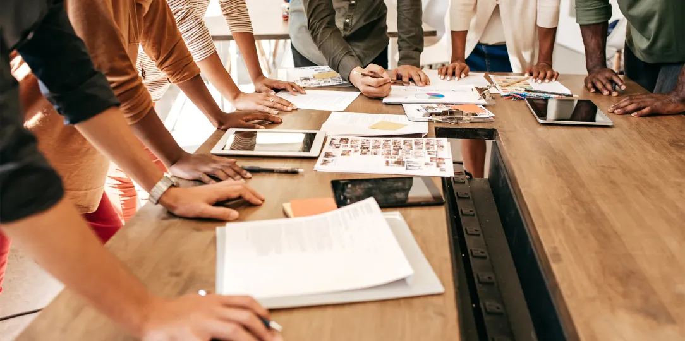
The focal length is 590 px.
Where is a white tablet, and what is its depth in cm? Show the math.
Position in the image: (270, 143)
Opposite edges: (212, 149), (323, 143)
Apparent span = √((323 - 212)² + (149 - 143)²) = 111 px
True span ≈ 24.3 cm
Depth = focal length · true span / apparent span = 590 · 24.3 / 111 = 129.2 cm
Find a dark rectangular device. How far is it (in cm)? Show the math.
Position in the image: (388, 192)
Opposite edges: (333, 190), (442, 196)
Apparent span = √((442 - 333)² + (196 - 190)²) = 109 px
True span ≈ 19.5 cm
Depth = focal length · true span / apparent span = 590 · 19.5 / 109 = 105.6 cm
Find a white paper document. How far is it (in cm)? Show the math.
Position in the image: (313, 254)
Opposite edges: (224, 262), (399, 245)
Apparent span = √((399 - 224)² + (262 - 245)²) = 176 px
True span ≈ 26.2 cm
Depth = focal length · true span / apparent span = 590 · 26.2 / 176 = 87.8 cm
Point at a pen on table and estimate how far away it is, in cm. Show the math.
Position in the image: (263, 319)
Opposite edges: (198, 291), (282, 329)
Apparent span = √((282 - 198)² + (329 - 291)²) = 92 px
True span ≈ 11.9 cm
Depth = focal length · true span / apparent span = 590 · 11.9 / 92 = 76.3 cm
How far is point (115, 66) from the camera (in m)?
1.06
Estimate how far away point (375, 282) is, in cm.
82.5
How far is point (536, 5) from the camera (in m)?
2.05
